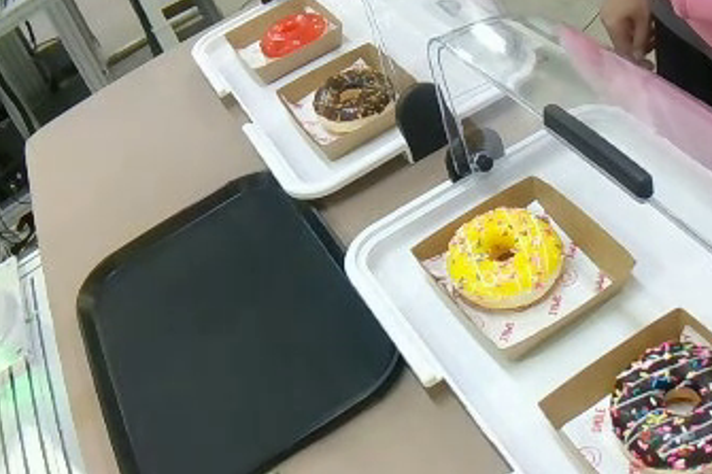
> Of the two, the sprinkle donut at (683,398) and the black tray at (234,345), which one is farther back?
black tray
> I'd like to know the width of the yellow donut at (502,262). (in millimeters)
92
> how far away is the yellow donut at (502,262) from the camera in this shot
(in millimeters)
616
